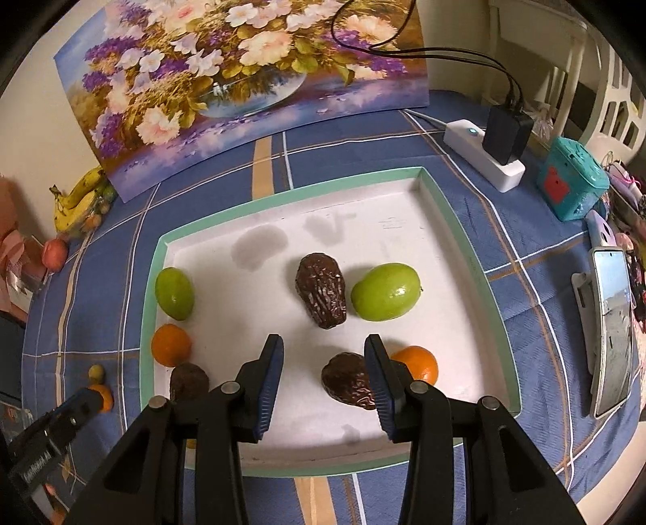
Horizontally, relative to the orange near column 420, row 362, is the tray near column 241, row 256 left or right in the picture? left
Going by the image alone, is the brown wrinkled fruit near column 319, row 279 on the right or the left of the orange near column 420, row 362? left
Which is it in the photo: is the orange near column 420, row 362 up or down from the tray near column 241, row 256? down
